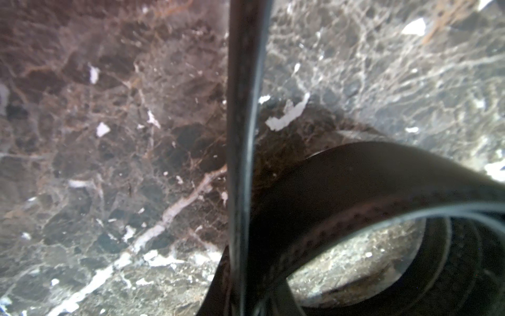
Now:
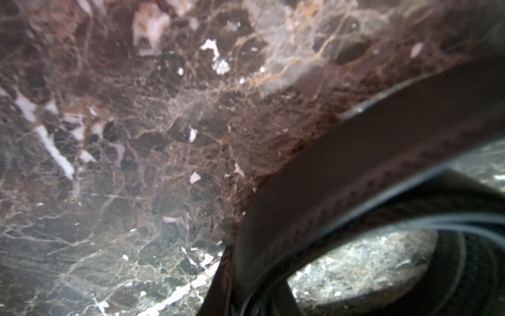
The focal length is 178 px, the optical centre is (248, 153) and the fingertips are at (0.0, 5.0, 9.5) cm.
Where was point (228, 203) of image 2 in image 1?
[146, 161]
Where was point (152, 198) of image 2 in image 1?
[52, 156]
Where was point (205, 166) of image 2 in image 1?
[113, 115]
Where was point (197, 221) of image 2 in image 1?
[112, 184]
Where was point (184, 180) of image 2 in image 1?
[89, 133]
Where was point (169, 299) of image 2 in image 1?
[89, 286]
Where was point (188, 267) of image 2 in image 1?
[108, 244]
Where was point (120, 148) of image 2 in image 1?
[3, 89]
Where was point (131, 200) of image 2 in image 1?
[25, 160]
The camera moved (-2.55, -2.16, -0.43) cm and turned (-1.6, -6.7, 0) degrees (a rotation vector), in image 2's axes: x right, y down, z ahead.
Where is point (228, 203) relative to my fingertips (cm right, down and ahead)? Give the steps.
Match in image 1: (146, 161)
Lens distortion: small
With the camera's turn undone = (146, 161) rotated by (1.6, 6.7, 0) degrees = (172, 156)
Shift in x = 172 − 228 = -56 px
Pixels from centre = 172 − 248 = -76 px
Depth = (focal length × move right − pixels from centre × move ahead) ÷ shift = (178 × (-2.55) − (-76) × (-0.43)) ÷ (-56) = (-453.9 − 32.68) ÷ (-56) = -486.58 ÷ (-56) = 8.7 cm
Right of the camera = (x − centre x) × depth ÷ focal length = (228 − 248) × 8.7 ÷ 178 = -1.0 cm
Down from the camera = (y − centre y) × depth ÷ focal length = (203 − 153) × 8.7 ÷ 178 = 2.4 cm
Offset = (right, down, depth) − fingertips = (-1.0, 2.4, 8.7) − (0.0, 5.0, 9.5) = (-1.0, -2.6, -0.8) cm
Between the fingers? no
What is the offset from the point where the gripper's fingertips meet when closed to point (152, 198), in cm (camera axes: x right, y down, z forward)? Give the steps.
Match in image 1: (52, 156)
Lens distortion: small
With the camera's turn undone = (52, 156) rotated by (1.6, 6.7, 0) degrees = (93, 151)
Shift in x = 93 − 152 = -59 px
Pixels from centre = 93 − 248 = -155 px
Depth = (focal length × move right − pixels from centre × move ahead) ÷ shift = (178 × (-2.55) − (-155) × (-0.43)) ÷ (-59) = (-453.9 − 66.65) ÷ (-59) = -520.55 ÷ (-59) = 8.8 cm
Right of the camera = (x − centre x) × depth ÷ focal length = (152 − 248) × 8.8 ÷ 178 = -4.7 cm
Down from the camera = (y − centre y) × depth ÷ focal length = (198 − 153) × 8.8 ÷ 178 = 2.2 cm
Offset = (right, down, depth) − fingertips = (-4.7, 2.2, 8.8) − (0.0, 5.0, 9.5) = (-4.7, -2.8, -0.7) cm
Between the fingers? no
